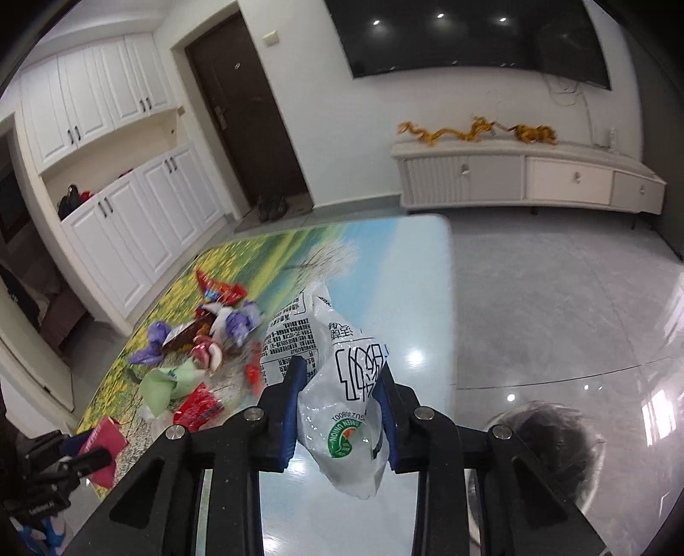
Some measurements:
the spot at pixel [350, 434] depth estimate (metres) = 0.090
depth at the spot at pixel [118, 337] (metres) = 1.463
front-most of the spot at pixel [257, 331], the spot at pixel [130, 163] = spot at pixel [257, 331]
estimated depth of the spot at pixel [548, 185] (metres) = 0.882
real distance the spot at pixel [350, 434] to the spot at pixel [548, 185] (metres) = 1.421
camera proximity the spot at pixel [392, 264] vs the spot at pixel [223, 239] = spot at pixel [392, 264]
